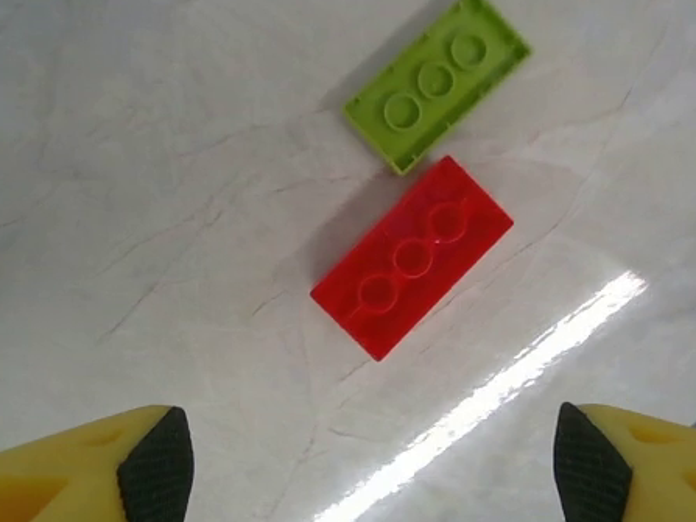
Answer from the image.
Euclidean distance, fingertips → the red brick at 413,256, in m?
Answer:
Roughly 0.109 m.
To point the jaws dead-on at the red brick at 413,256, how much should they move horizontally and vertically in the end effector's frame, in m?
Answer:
Move the gripper 0.014 m right and 0.030 m down.
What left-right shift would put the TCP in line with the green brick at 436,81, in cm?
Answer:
About 2.3 cm right.
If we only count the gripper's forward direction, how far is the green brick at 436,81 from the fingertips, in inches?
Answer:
About 5.6 in along the axis.
